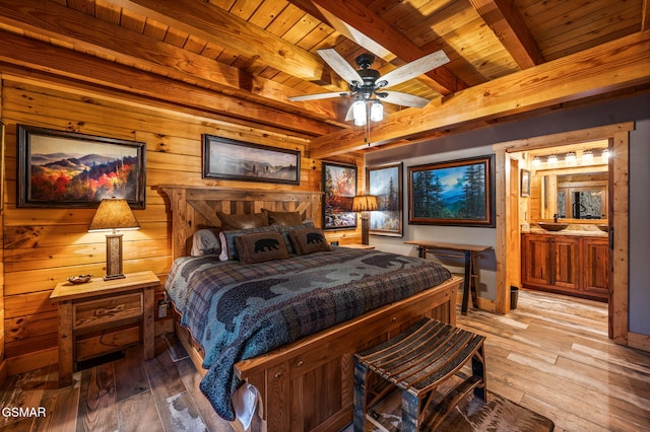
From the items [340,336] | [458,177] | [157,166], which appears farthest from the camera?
[458,177]

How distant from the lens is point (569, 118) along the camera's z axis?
303 centimetres

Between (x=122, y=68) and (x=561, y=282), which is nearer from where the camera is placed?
(x=122, y=68)

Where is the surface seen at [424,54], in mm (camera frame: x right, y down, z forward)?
(767, -1255, 2117)

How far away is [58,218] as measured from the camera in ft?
7.77

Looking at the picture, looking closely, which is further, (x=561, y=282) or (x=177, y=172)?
(x=561, y=282)

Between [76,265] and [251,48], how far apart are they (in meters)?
2.42

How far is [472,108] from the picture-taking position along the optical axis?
243 centimetres

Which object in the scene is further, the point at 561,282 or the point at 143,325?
the point at 561,282

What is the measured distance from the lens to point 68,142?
93.9 inches

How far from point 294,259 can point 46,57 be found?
2494 millimetres

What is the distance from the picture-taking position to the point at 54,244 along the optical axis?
2357mm

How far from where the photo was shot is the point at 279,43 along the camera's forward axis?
2.07m

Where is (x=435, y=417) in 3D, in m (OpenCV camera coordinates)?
(0.66, 1.20, 1.63)

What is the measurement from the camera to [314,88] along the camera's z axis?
2.94 metres

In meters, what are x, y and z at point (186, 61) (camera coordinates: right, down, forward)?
(-1.13, -1.26, 2.23)

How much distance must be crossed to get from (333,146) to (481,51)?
1.98m

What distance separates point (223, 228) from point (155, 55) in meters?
1.64

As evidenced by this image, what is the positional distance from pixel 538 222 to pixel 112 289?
6.18 meters

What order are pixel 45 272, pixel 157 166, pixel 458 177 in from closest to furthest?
pixel 45 272
pixel 157 166
pixel 458 177

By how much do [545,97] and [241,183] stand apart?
3.14 metres

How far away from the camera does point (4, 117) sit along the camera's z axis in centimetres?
217

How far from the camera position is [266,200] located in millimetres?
3613
